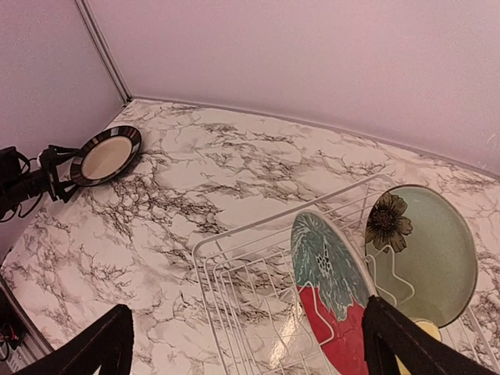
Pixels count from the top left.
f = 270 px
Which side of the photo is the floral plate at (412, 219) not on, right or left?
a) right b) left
b)
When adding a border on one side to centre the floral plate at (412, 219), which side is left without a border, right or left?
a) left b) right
a)
